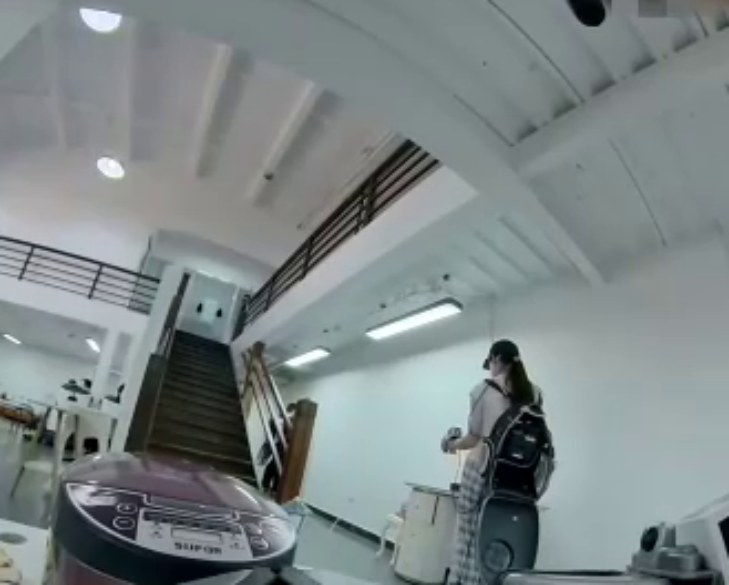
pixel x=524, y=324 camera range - 119.4 inches.
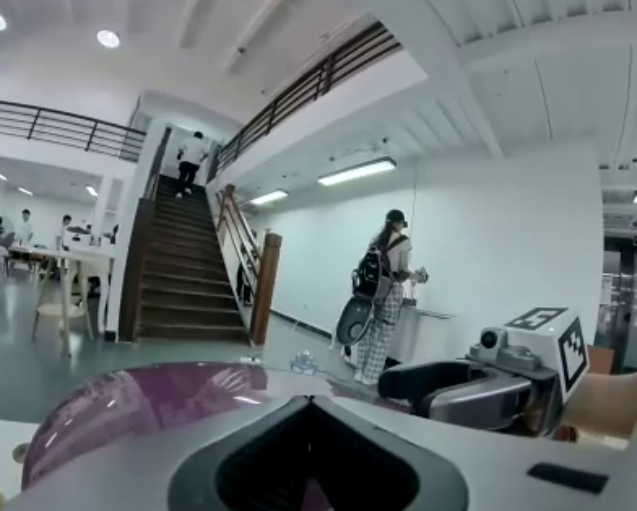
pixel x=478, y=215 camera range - 92.6 inches.
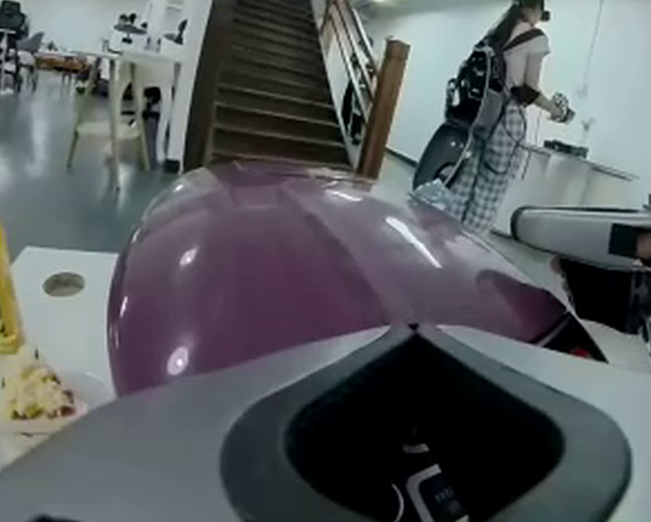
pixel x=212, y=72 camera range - 79.7 inches.
